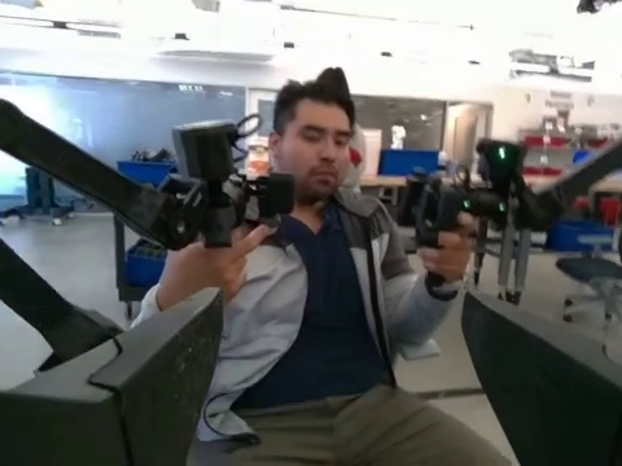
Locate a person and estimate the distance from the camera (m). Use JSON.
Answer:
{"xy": [324, 285], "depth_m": 0.825}

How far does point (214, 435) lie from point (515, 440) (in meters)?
0.759

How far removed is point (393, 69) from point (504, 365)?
4773 millimetres

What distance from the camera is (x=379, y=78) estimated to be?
4454 mm

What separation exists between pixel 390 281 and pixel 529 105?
179.88 inches

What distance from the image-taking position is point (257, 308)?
762 millimetres

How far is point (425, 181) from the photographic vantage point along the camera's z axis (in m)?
0.665

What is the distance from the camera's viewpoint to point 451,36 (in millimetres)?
4411

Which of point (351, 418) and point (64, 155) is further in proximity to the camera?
point (351, 418)

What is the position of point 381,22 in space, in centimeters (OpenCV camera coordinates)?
(72.3, -216.1, 432.8)

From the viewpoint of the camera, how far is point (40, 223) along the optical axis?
502.2 cm

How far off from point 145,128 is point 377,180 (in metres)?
2.649

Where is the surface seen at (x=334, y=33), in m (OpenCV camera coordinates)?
(0.243, -2.052, 4.318)

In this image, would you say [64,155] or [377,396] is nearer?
[64,155]

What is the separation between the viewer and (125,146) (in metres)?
4.317

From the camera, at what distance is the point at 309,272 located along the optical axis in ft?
2.671

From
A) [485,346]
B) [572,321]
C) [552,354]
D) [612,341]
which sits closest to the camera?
[552,354]

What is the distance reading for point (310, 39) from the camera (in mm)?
4316
